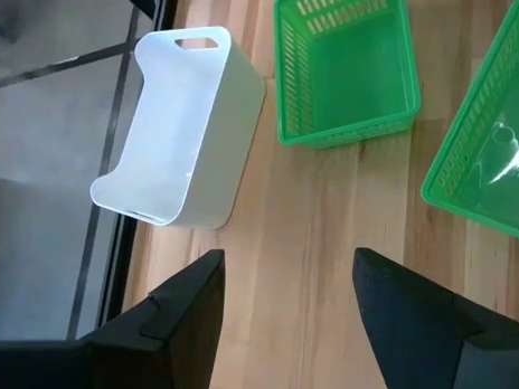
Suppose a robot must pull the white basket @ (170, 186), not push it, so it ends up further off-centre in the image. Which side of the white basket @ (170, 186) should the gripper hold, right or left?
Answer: Left
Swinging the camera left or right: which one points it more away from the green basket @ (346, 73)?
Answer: Left
